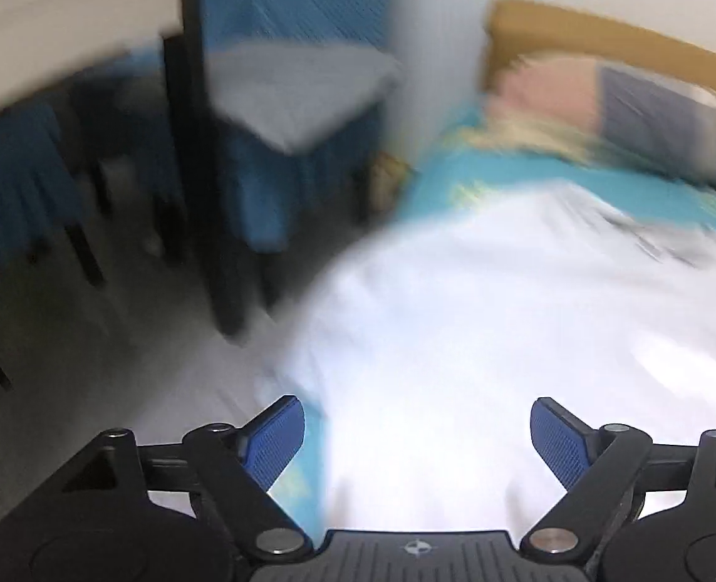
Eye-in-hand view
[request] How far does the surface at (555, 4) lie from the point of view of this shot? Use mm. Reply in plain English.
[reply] The camera is 823 millimeters from the surface at (555, 4).
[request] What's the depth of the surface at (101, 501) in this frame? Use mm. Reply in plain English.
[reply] 66 millimeters, roughly.
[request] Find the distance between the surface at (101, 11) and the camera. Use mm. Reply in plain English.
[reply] Roughly 376 millimeters from the viewpoint.
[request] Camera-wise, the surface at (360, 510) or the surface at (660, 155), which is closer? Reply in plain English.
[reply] That's the surface at (360, 510).
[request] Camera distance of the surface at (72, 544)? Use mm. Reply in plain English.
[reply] Looks like 54 millimeters.
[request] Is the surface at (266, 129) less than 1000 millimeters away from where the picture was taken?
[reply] yes
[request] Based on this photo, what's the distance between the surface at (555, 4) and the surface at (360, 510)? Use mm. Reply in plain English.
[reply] About 1047 millimeters apart.
